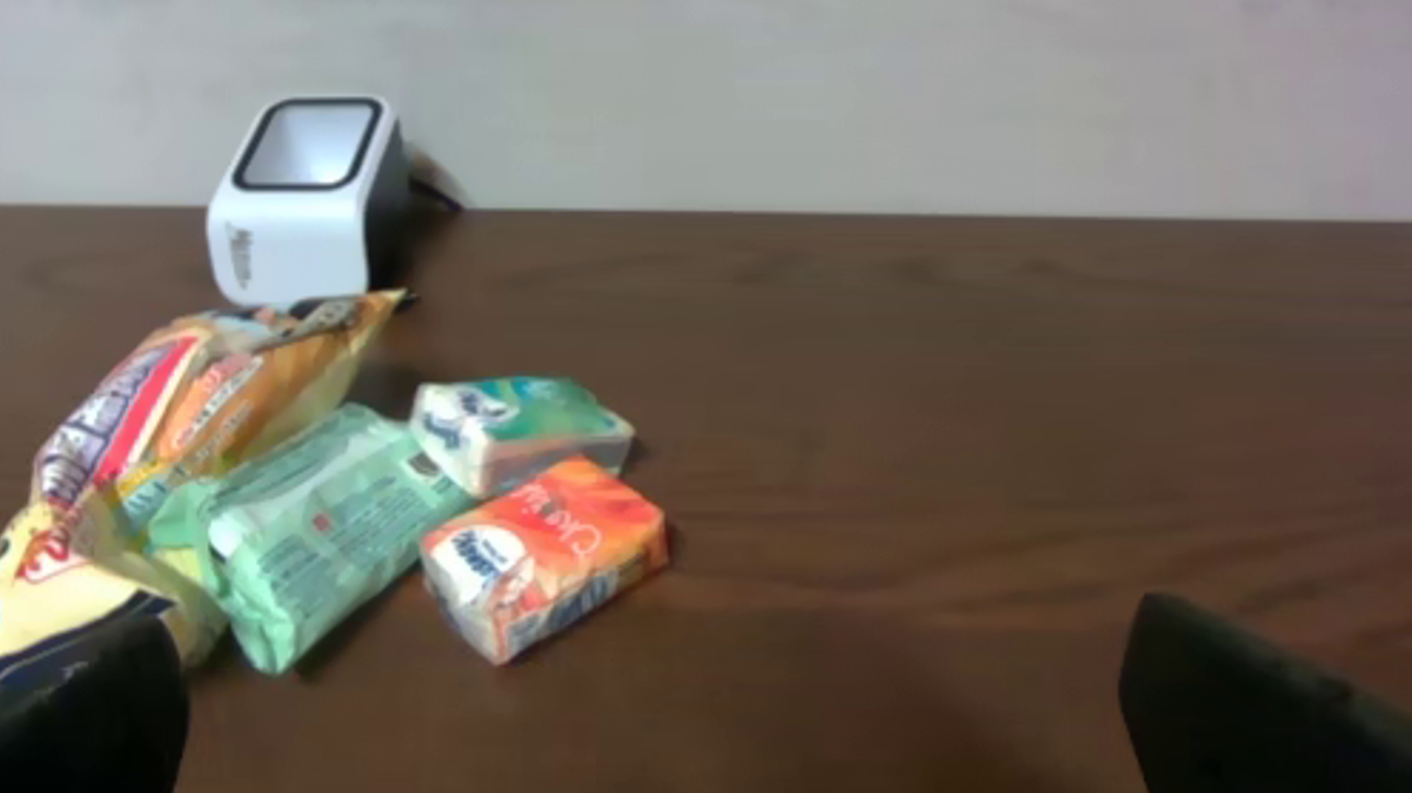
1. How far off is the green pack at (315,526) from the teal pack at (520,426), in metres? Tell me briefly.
Looks like 0.078 meters.
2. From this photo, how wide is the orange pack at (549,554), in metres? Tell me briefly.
Close to 0.050 meters.
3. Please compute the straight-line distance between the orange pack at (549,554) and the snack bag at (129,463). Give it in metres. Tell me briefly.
I'd say 0.145 meters.
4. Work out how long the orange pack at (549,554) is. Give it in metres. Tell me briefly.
around 0.077 meters
